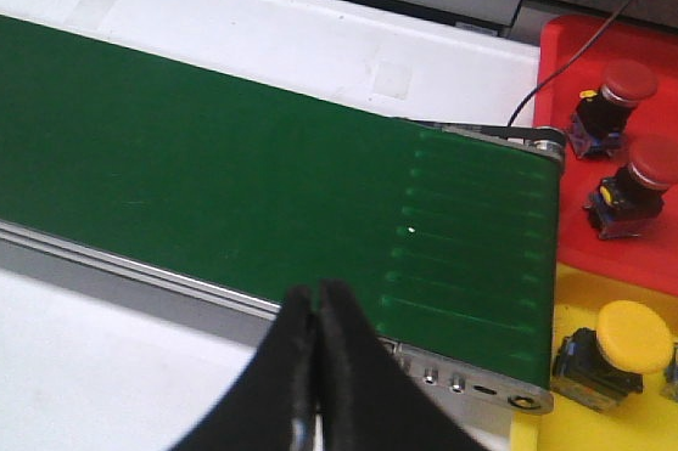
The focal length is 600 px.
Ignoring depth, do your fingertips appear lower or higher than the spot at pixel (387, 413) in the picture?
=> higher
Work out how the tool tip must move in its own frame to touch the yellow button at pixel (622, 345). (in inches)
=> 5.9 in right; 4.7 in down; 6.1 in forward
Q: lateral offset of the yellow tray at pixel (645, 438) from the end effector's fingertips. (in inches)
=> 7.4 in right
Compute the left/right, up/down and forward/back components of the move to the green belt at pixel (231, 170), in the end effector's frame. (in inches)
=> 2.1 in left; 2.3 in down; 9.4 in forward
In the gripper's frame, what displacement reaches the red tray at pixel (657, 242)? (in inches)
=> 9.4 in right; 5.0 in down; 11.2 in forward
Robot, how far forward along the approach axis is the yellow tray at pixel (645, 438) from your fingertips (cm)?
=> 17.4 cm
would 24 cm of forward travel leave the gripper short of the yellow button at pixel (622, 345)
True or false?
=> false
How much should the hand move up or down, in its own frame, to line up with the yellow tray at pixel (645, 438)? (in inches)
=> 7.8 in down
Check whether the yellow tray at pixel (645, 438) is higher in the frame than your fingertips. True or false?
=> false
